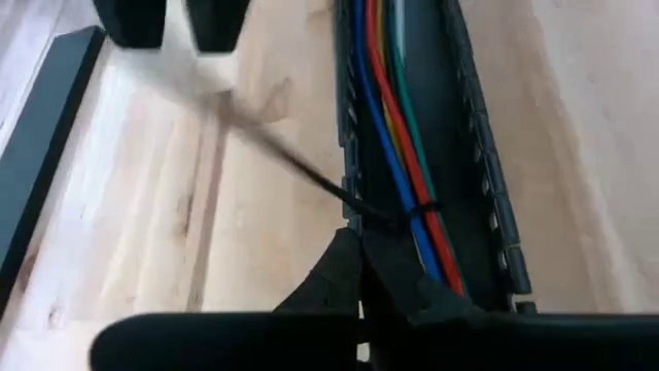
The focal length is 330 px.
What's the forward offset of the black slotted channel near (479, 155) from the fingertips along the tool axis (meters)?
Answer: 0.035 meters
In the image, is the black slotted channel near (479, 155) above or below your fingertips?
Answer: above
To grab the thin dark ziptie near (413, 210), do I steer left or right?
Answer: right
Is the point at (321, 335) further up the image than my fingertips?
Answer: no
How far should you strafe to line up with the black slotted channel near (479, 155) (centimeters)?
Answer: right: 4.9 centimeters
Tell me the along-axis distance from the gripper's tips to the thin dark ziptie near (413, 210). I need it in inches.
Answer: 0.8 inches
